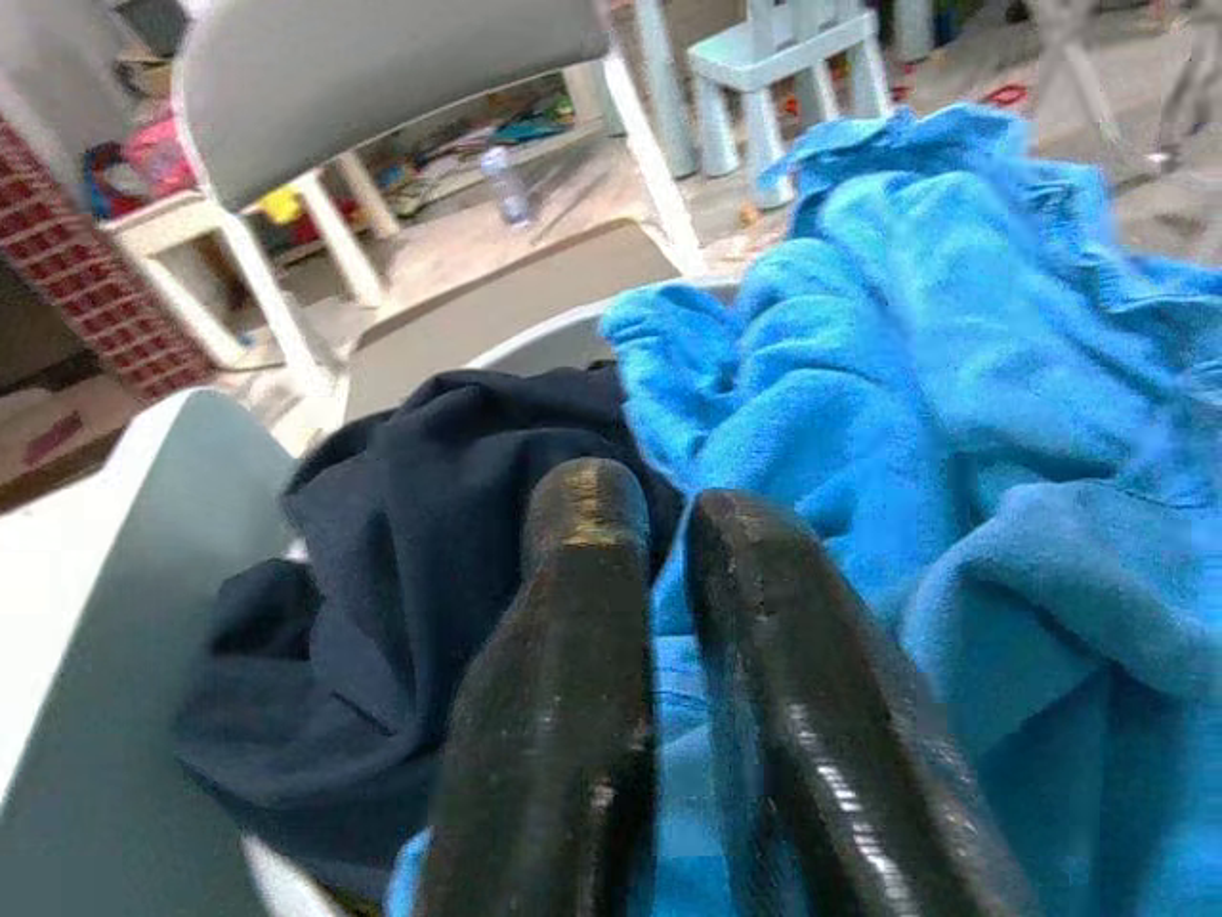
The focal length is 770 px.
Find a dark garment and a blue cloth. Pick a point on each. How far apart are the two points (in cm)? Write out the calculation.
Dark garment: at (312, 721), depth ≈ 21.8 cm
Blue cloth: at (978, 390), depth ≈ 16.3 cm
Offset across the image ≈ 18.6 cm
Depth offset = 21.8 - 16.3 = 5.5 cm
Total distance = √(offset across the image² + depth offset²) = √(18.6² + 5.5²) = 19.4 cm
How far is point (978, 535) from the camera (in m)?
0.118
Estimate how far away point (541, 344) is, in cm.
39.6
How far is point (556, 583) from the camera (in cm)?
7.1
